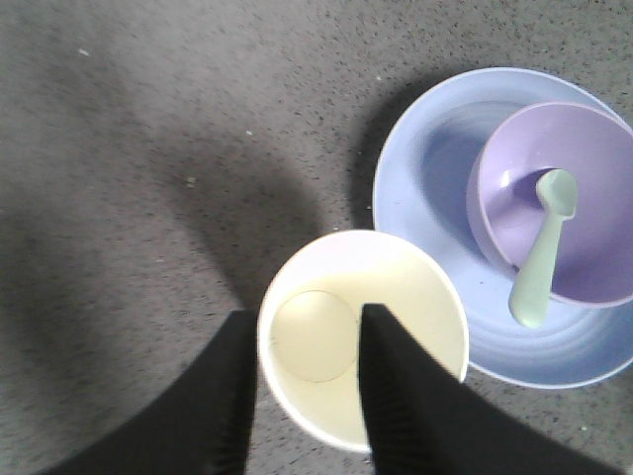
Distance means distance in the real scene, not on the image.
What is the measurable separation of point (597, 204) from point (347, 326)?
0.20 meters

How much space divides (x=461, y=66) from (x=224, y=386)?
35.0cm

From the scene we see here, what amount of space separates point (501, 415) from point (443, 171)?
0.28 m

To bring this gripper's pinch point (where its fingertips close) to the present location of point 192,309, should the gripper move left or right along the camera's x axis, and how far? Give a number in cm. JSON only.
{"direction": "left", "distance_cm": 7.1}

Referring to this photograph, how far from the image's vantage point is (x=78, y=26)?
34.0 cm

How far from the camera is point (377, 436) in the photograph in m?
0.10

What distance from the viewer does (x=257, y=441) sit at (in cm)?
29.7

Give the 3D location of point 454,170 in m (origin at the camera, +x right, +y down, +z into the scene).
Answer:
(0.105, -0.031, 0.345)

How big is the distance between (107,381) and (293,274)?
0.15m

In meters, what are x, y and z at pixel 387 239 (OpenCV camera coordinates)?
(0.036, 0.011, 0.217)

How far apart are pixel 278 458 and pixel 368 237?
165 mm

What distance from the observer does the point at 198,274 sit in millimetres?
314

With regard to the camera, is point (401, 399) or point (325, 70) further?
point (325, 70)

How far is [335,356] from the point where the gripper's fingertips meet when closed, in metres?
0.19

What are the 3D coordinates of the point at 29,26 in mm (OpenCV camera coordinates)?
(-188, -128, 335)

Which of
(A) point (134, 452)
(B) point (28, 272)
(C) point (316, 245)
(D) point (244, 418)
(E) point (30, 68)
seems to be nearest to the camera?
(A) point (134, 452)

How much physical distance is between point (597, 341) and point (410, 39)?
250 mm

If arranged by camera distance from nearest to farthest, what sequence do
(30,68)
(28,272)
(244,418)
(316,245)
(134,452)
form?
(134,452) → (244,418) → (316,245) → (28,272) → (30,68)

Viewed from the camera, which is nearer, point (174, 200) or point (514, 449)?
point (514, 449)

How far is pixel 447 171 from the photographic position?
0.34 meters

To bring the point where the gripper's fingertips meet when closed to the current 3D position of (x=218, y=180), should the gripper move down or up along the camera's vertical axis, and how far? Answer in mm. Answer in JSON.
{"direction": "up", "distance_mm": 53}

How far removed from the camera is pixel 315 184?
33.7 centimetres

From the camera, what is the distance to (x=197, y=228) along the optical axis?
0.32m

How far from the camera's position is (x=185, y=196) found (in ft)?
1.06

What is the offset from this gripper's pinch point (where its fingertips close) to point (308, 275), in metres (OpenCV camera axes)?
(0.001, 0.002, 0.135)

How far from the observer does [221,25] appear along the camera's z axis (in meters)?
0.35

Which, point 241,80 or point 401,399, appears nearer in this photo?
point 401,399
